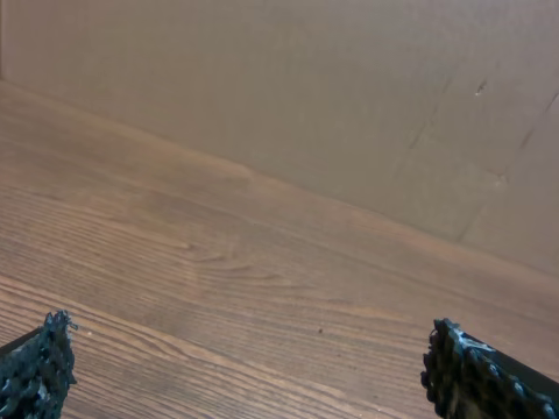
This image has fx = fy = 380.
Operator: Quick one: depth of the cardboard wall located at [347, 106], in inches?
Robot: 22.5 inches or so.
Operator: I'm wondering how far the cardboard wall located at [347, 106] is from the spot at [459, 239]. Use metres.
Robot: Looks like 0.297 metres.
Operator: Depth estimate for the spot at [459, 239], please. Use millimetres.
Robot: That's 653 millimetres.
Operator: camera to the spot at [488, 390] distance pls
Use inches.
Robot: Maybe 3.1 inches.
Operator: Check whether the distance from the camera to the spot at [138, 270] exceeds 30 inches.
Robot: No.
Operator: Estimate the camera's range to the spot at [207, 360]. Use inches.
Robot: I'd say 11.3 inches.
